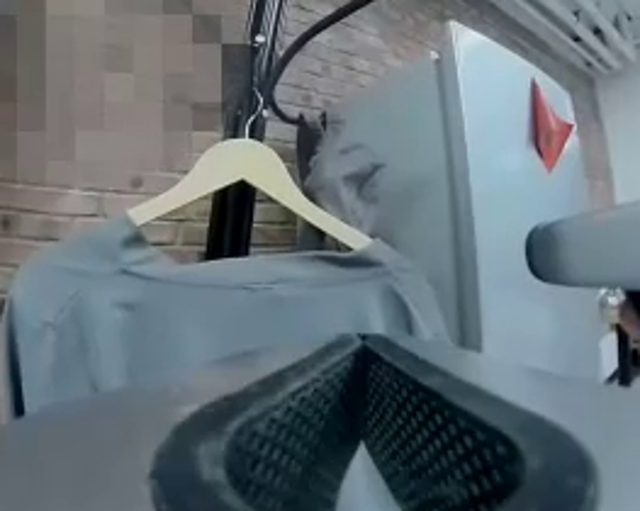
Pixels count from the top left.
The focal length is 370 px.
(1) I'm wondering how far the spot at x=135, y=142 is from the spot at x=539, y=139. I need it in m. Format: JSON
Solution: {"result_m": 0.894}
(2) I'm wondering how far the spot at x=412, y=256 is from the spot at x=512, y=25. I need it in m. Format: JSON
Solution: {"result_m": 2.071}
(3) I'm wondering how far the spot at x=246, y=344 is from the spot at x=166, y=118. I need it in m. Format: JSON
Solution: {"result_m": 0.715}
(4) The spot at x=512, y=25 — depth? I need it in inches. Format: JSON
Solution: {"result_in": 69.4}
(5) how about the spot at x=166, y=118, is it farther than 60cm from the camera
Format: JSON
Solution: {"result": true}
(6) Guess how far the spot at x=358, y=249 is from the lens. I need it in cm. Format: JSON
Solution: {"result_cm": 39.7}
